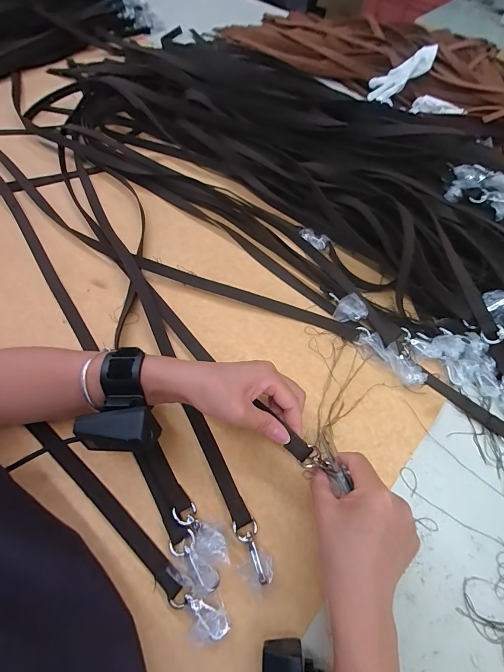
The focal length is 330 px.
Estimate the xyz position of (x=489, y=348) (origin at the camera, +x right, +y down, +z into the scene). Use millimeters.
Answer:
(283, 14, 390)

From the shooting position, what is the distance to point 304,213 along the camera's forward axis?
1.772ft

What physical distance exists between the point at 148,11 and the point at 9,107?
0.477 meters

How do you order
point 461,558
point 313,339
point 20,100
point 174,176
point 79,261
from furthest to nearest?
point 20,100 → point 174,176 → point 79,261 → point 313,339 → point 461,558

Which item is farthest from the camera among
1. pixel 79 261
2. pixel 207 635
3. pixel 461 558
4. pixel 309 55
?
pixel 309 55

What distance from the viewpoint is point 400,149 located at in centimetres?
50.1

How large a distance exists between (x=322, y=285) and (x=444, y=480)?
27.3 centimetres

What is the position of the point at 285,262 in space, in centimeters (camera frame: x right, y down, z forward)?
(5.1, -10.9, 49.3)

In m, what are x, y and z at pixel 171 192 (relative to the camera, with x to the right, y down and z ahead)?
(-0.132, -0.237, 0.554)

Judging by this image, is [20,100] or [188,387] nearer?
[188,387]

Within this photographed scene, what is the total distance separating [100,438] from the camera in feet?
0.929

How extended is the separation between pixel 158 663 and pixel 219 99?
72.6cm

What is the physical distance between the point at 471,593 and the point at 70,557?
1.122 ft

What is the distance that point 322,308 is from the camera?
44.8 centimetres

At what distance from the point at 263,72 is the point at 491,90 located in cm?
47.1

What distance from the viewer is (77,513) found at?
310 mm

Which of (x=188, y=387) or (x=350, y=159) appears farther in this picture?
(x=350, y=159)

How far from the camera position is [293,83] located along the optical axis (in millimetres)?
566

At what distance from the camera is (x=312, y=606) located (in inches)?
11.02

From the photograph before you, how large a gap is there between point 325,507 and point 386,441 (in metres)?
0.123

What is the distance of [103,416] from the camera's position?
29.3 centimetres

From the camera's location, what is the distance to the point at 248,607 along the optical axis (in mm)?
279
